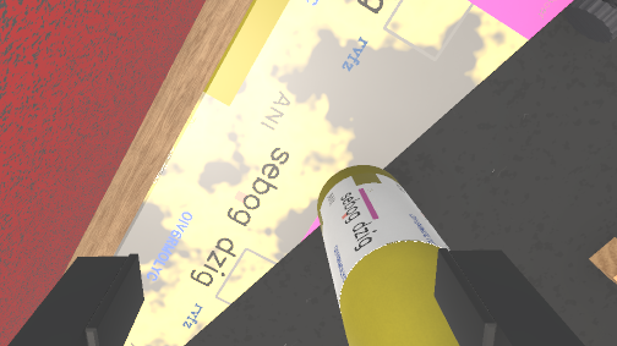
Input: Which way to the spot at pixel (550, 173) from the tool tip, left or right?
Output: Should be right.
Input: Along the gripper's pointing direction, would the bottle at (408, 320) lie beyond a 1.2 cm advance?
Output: yes
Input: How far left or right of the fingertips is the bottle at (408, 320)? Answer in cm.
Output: Around 4.2 cm to the right.
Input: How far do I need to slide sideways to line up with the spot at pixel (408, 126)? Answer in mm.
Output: 76 mm to the right, more or less.
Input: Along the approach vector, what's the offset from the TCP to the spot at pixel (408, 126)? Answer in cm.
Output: 16.1 cm.
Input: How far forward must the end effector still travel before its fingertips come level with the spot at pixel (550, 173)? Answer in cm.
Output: Around 16.1 cm to go.
